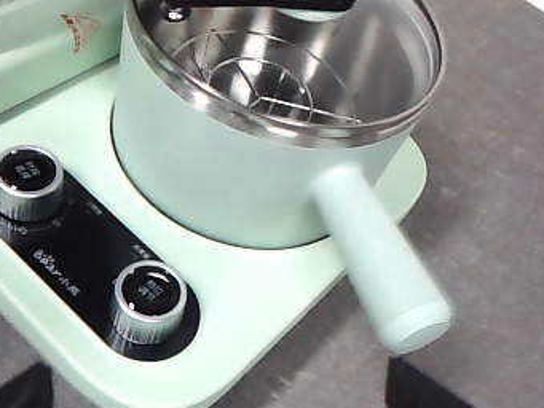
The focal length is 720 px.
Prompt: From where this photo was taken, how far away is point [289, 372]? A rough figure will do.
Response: about 40cm

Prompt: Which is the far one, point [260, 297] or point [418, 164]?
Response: point [418, 164]

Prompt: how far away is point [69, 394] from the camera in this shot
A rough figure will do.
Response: about 36cm

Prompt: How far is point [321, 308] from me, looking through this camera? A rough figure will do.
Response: about 43cm

